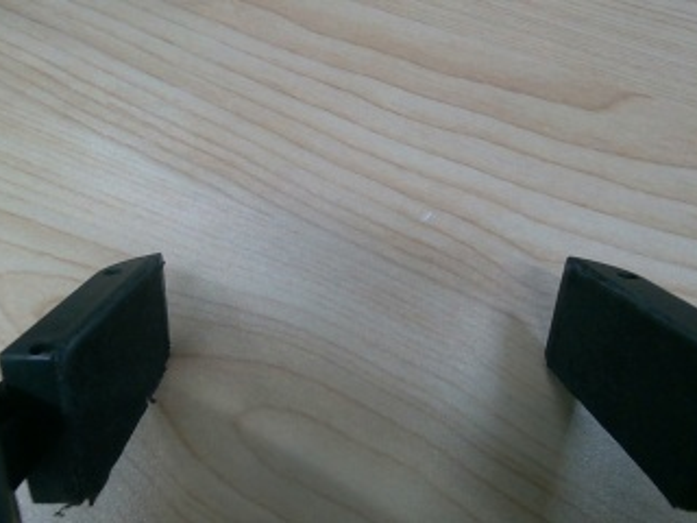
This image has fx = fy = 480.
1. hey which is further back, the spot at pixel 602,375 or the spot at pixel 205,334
the spot at pixel 205,334
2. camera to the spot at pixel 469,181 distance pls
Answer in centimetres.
roughly 12.5 centimetres
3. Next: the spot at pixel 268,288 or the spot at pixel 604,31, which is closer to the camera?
the spot at pixel 268,288
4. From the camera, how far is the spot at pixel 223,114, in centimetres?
roughly 13.1 centimetres
